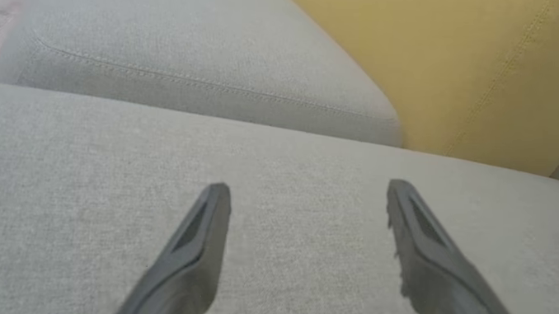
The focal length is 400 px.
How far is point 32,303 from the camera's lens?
0.154 metres

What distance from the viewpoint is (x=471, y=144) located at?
625 mm

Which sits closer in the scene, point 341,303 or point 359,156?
point 341,303

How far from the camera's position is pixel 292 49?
0.624 metres

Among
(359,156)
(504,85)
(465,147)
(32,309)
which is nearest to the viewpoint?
(32,309)

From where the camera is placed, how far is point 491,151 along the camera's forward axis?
636 millimetres

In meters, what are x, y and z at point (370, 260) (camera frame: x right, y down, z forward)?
(0.054, 0.061, 0.235)

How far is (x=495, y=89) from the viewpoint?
22.84 inches

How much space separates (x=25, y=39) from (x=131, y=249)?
0.377 m

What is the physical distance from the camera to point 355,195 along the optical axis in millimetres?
296

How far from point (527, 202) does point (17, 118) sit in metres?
0.450

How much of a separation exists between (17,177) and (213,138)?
13.4 cm

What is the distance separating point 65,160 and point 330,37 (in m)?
0.743

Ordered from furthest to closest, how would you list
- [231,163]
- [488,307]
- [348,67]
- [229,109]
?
1. [348,67]
2. [229,109]
3. [231,163]
4. [488,307]

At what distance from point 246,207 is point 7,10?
134.2 cm

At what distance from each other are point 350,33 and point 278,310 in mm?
809

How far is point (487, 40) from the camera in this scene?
22.71 inches

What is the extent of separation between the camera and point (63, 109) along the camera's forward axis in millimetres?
283

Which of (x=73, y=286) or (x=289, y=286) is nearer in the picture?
(x=73, y=286)

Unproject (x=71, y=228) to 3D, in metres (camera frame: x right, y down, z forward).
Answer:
(-0.095, 0.033, 0.189)

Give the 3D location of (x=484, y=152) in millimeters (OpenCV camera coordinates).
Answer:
(333, -7, 635)

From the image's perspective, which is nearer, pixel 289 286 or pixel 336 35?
pixel 289 286

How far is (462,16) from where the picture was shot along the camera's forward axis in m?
0.620
